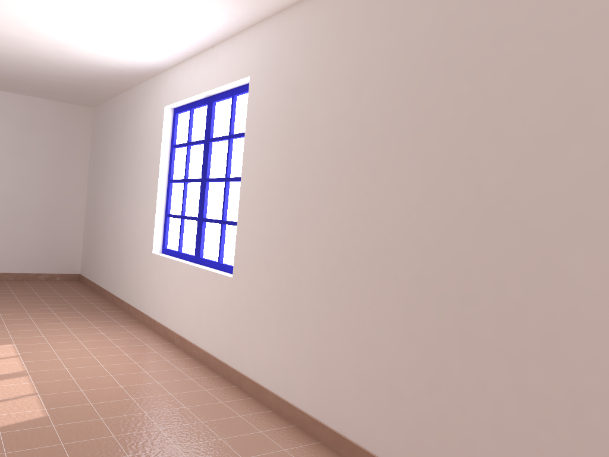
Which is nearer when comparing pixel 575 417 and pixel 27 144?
pixel 575 417

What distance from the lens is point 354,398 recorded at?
261 centimetres

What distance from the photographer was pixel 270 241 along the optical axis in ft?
11.0

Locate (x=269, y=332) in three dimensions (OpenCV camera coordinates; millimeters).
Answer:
(-222, 653, 3302)

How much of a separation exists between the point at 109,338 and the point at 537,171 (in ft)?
12.5

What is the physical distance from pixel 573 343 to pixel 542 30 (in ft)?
3.64

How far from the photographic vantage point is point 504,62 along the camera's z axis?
2027 mm

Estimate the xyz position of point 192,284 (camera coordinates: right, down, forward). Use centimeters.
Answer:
(-91, 45, 431)

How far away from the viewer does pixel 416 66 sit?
7.90 ft

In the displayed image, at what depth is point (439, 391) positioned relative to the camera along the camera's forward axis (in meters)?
2.18

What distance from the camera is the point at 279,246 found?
3.26 metres

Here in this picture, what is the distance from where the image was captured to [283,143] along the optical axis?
3.30 meters

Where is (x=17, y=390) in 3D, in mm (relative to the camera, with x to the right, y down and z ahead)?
(-1710, 965, 3142)

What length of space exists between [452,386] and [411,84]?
4.38 feet

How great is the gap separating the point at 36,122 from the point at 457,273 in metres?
6.80

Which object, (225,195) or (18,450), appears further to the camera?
(225,195)

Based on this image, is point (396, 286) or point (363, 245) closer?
point (396, 286)

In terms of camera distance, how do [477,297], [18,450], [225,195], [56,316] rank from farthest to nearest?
[56,316]
[225,195]
[18,450]
[477,297]

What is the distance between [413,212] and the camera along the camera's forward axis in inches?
93.2

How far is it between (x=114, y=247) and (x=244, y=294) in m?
3.25

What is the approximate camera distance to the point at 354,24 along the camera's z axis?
2.80 metres

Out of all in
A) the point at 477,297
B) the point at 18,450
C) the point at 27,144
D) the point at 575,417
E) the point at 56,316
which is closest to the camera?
the point at 575,417

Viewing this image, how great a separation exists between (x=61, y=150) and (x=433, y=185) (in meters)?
6.52
